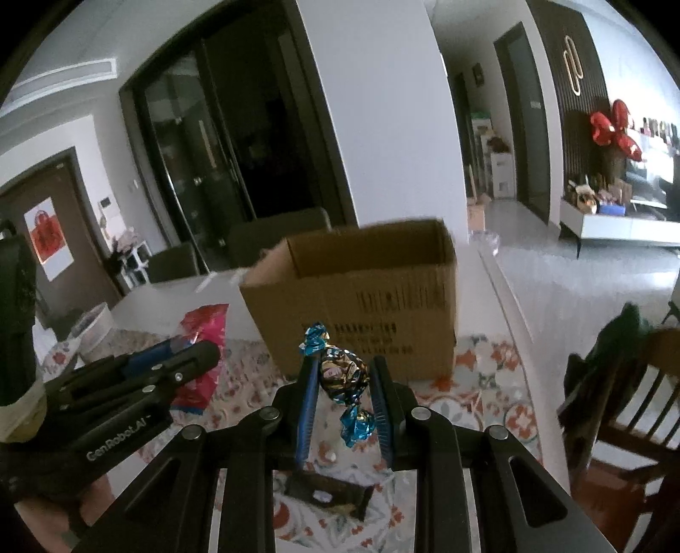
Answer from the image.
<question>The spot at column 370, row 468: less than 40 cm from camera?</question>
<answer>Yes.</answer>
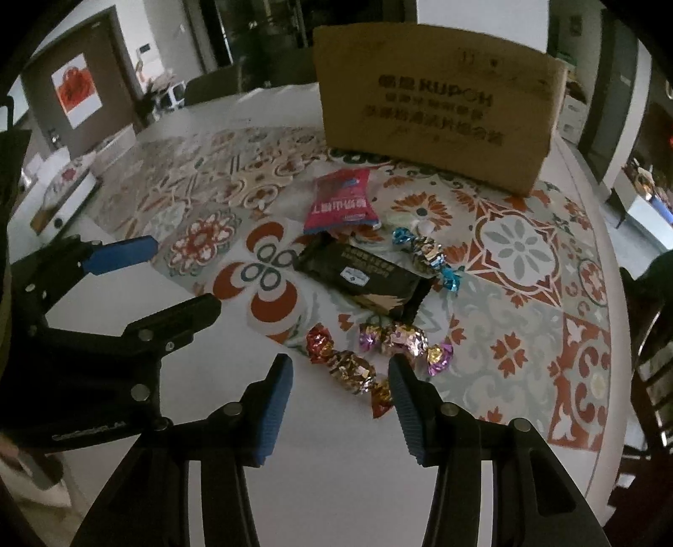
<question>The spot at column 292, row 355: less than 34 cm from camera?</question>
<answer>Yes.</answer>
